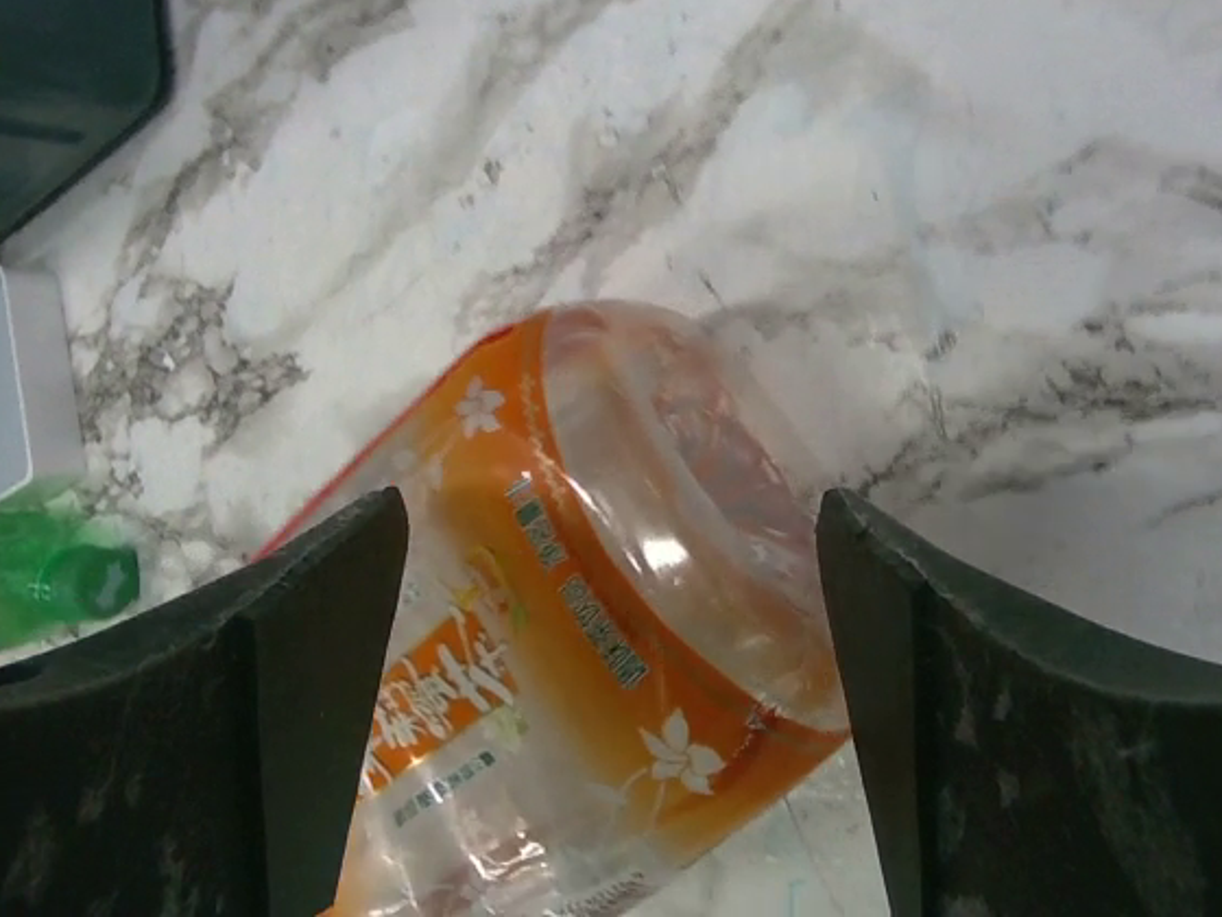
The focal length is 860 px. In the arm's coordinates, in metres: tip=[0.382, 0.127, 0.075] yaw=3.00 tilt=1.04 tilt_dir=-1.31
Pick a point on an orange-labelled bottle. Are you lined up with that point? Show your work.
Orange-labelled bottle: at (592, 721)
Where the gripper would land, going straight down: (608, 511)
Gap right in the picture ≈ -0.001 m
Gap up in the picture ≈ -0.035 m
Picture right, in the arm's axes = (cos(yaw), sin(yaw)) = (cos(3.00), sin(3.00)) = (-0.990, 0.141)
Picture up, in the arm's axes = (-sin(yaw), cos(yaw)) = (-0.141, -0.990)
Move = gap right * picture right + gap up * picture up = -0.001 * (-0.990, 0.141) + (-0.035) * (-0.141, -0.990) = (0.006, 0.035) m
Goal = tip + move = (0.382, 0.127) + (0.006, 0.035) = (0.388, 0.162) m
Distance to move = sqrt(0.006^2 + 0.035^2) = 0.036 m
Lined up (within 0.02 m)? 0.036 >= 0.02, so no
